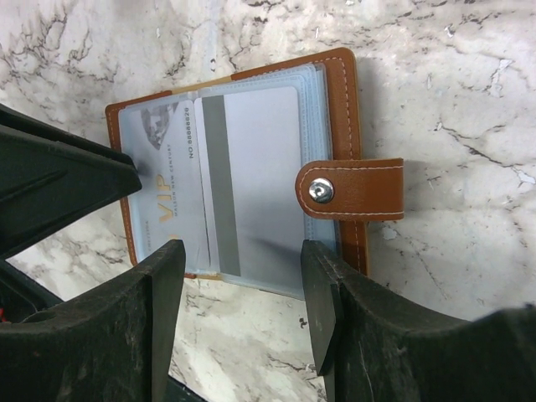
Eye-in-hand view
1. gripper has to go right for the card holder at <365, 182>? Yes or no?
Yes
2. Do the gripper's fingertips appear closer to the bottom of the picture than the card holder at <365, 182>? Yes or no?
Yes
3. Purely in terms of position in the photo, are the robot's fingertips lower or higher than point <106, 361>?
Higher
